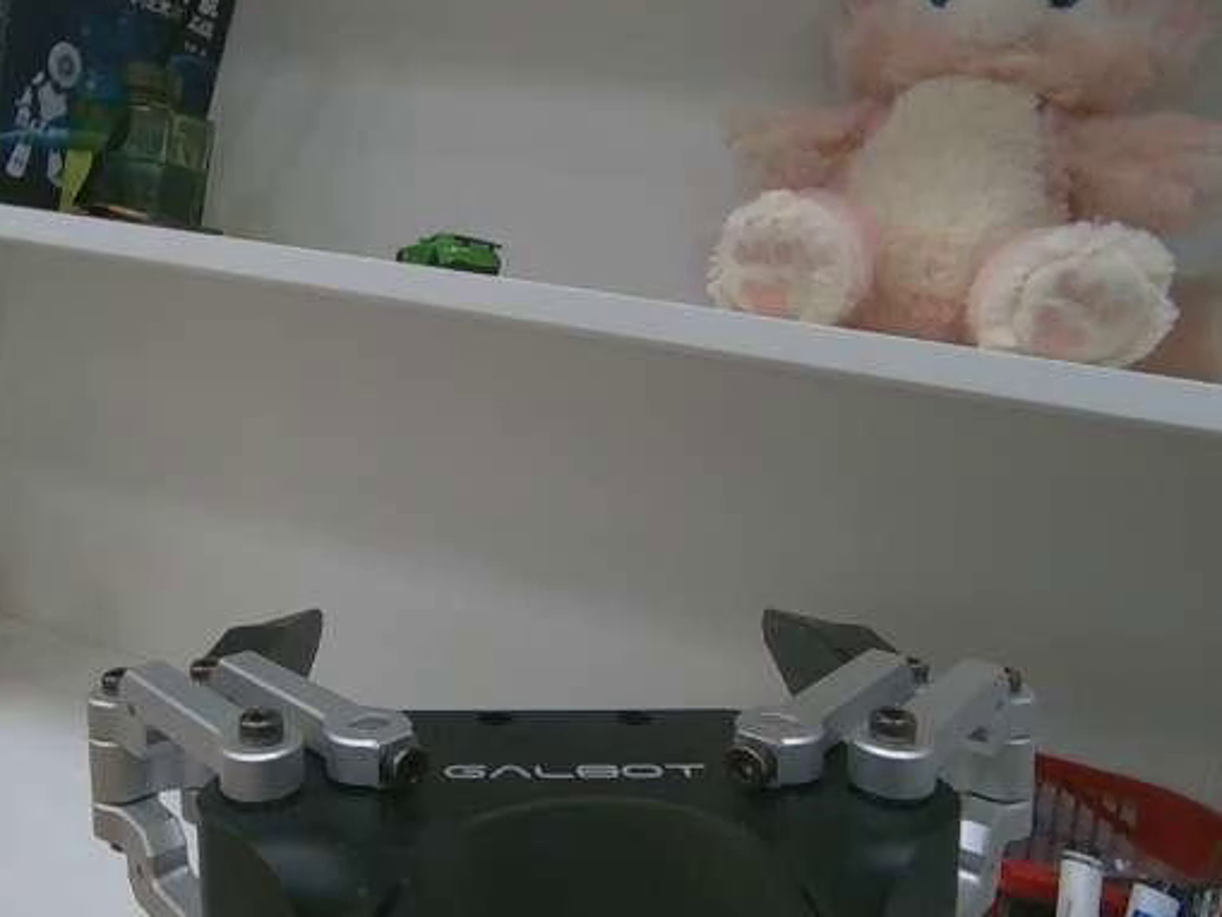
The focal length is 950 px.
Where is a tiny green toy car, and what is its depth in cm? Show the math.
Pixel: (457, 253)
Opposite edges: (410, 246), (500, 258)
Apparent size = sqrt((500 - 410)**2 + (258 - 246)**2) = 91 px
True size ~ 5.1 cm
Depth = focal length * true size / apparent size = 950 * 5.1 / 91 = 53.2 cm
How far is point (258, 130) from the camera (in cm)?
75.0
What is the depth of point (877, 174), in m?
0.500
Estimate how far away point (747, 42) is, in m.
0.634
